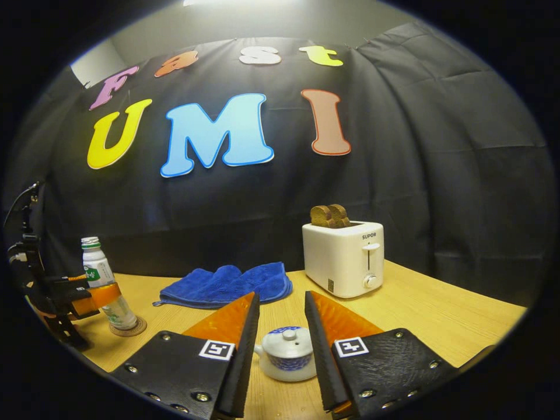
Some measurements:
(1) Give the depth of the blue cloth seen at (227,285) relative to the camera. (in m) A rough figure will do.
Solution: 0.38
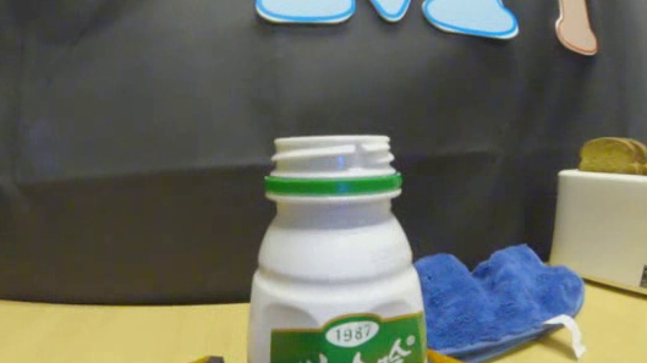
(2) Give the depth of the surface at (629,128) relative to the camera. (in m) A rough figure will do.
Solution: 0.27
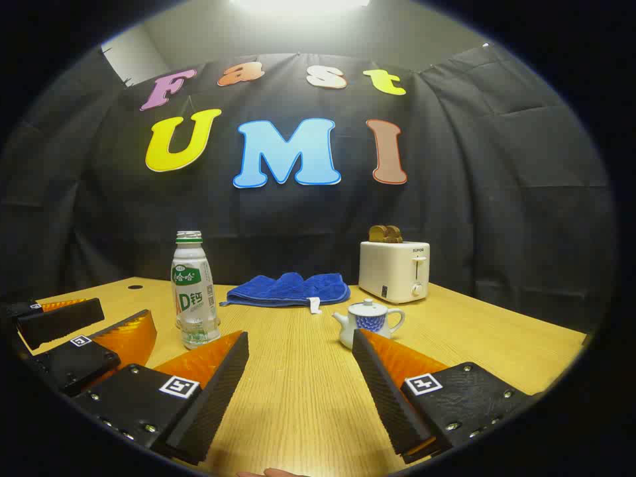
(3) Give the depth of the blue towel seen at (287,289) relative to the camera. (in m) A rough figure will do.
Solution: 0.50
